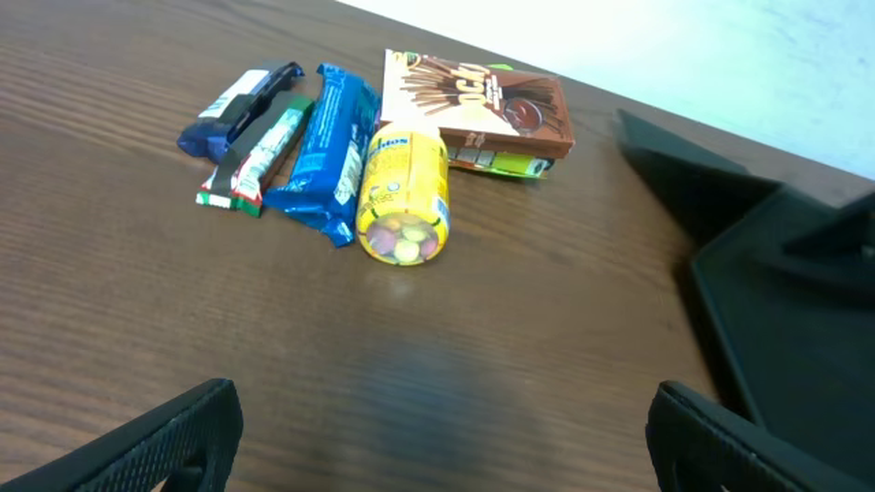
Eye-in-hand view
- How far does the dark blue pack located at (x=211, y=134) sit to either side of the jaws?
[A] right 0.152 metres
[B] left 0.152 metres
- B
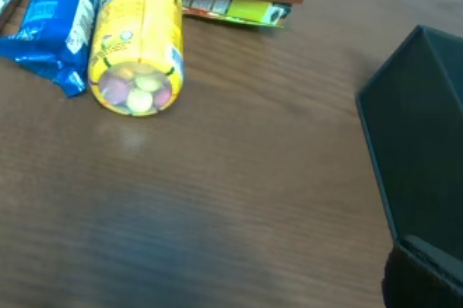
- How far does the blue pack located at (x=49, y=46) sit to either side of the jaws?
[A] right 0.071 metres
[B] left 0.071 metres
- B
